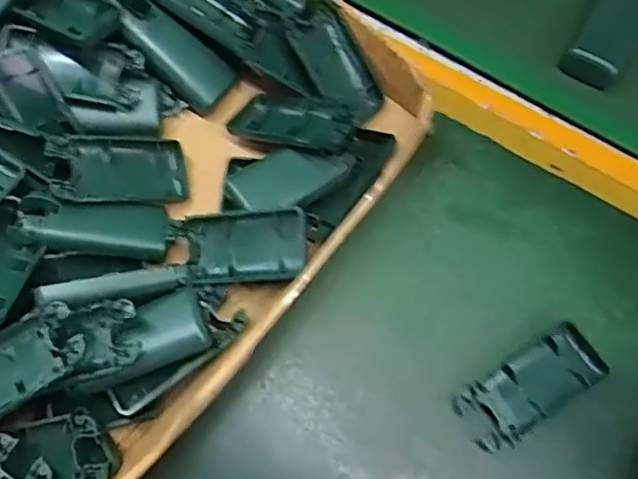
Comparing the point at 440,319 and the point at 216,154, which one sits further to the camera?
the point at 216,154

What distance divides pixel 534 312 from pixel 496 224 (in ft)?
0.221

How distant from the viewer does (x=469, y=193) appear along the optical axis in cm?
44.3

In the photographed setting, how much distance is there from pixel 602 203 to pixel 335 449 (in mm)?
249

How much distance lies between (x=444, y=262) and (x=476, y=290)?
0.093ft

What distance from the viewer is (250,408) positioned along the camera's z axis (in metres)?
0.397

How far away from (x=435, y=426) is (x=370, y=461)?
46mm

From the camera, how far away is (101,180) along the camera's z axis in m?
0.406

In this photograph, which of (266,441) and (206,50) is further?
(206,50)

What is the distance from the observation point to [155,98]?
1.491ft

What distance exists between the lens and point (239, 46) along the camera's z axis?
1.356 ft

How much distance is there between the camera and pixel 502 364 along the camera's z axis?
39.3cm

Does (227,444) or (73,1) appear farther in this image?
(73,1)

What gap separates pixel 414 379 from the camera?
39.6cm

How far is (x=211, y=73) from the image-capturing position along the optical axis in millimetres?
458

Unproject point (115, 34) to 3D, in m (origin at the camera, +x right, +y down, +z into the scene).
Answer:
(-0.144, -0.145, 0.433)

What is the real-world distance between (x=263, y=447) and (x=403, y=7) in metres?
0.440

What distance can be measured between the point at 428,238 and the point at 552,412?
5.38 inches

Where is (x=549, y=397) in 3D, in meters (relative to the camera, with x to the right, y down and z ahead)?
(0.143, 0.098, 0.382)

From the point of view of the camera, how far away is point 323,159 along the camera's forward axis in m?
0.429

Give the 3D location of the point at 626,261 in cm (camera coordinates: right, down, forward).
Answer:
(20.3, 1.5, 41.1)
